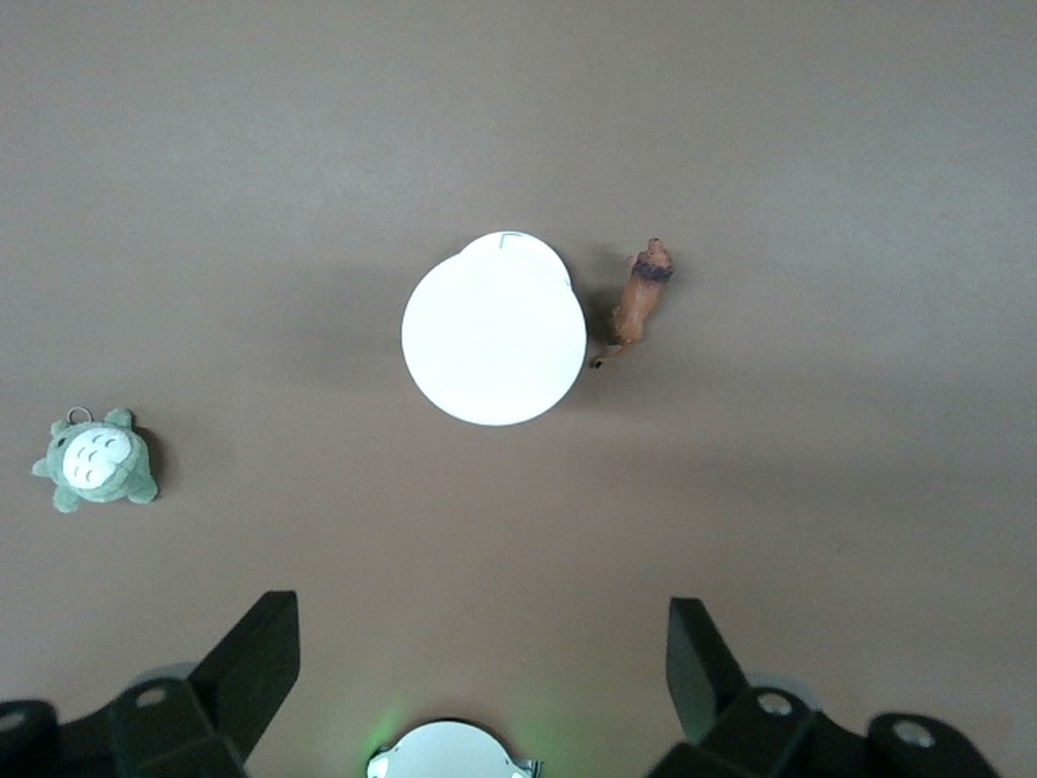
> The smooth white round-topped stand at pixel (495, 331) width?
11.3 cm
